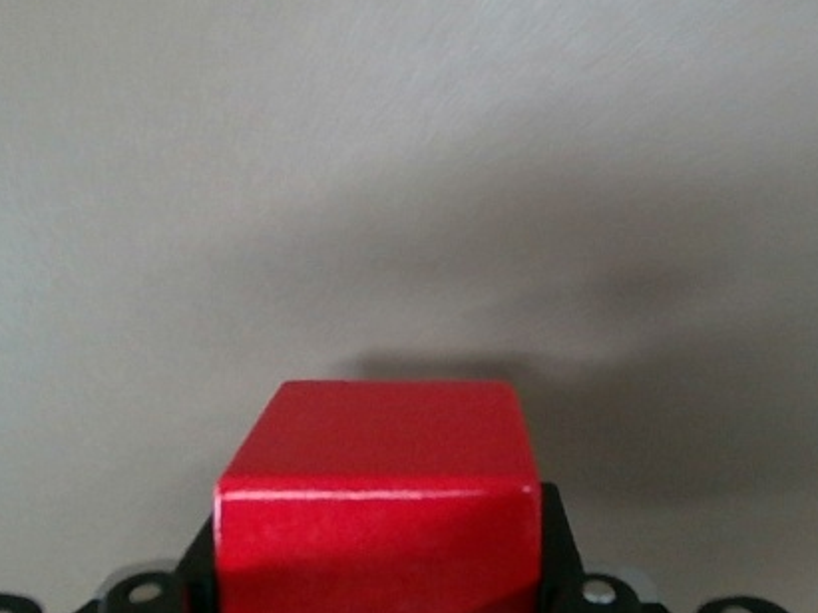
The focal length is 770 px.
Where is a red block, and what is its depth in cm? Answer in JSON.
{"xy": [379, 520], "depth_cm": 11.5}
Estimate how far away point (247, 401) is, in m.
0.199
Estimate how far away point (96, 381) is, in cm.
20.4
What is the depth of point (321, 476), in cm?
11.8
